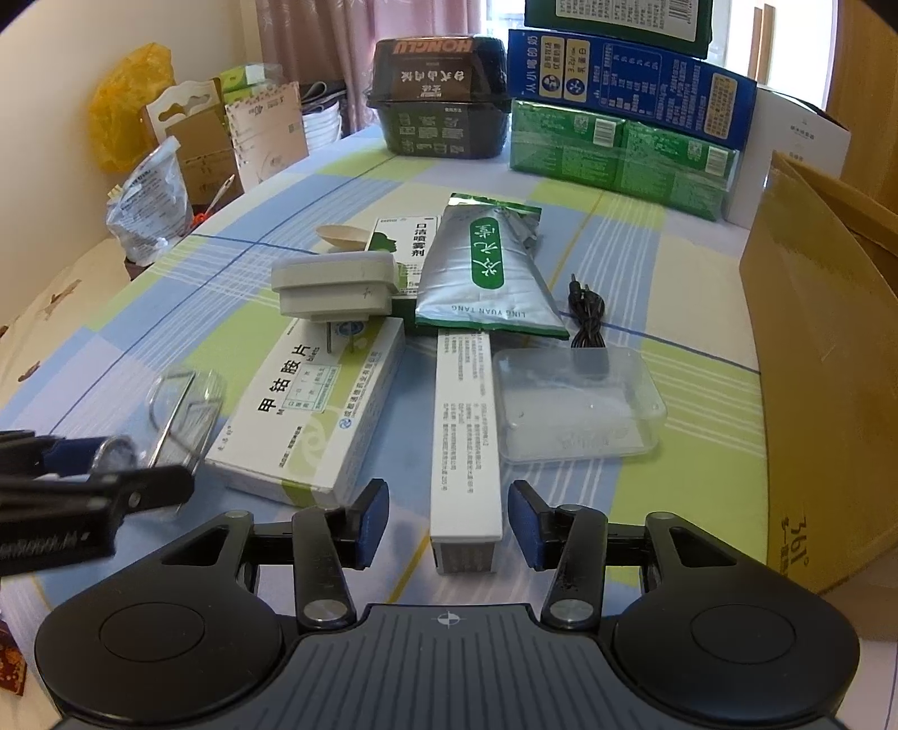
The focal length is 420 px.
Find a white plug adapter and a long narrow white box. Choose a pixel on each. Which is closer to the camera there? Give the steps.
White plug adapter: pixel (337, 287), depth: about 19.7 cm
Long narrow white box: pixel (464, 444), depth: about 16.7 cm
Depths: 16.7 < 19.7
Answer: long narrow white box
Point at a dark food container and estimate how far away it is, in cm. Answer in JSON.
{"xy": [438, 96], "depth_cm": 42.2}
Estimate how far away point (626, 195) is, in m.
0.424
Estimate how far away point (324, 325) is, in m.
0.244
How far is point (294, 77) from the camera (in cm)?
138.3
